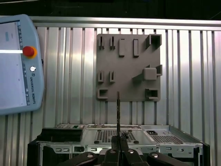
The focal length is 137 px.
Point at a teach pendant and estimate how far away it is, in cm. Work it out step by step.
Position in the image: (17, 66)
Endpoints: (22, 14), (22, 112)
Span in the image = 112 − 14 = 98 px
Physical span ≈ 29.2 cm
Depth = focal length × physical span / span in the image = 137 × 29.2 / 98 = 40.8 cm
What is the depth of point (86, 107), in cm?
43.9
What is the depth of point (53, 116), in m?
0.436
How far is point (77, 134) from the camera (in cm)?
29.1
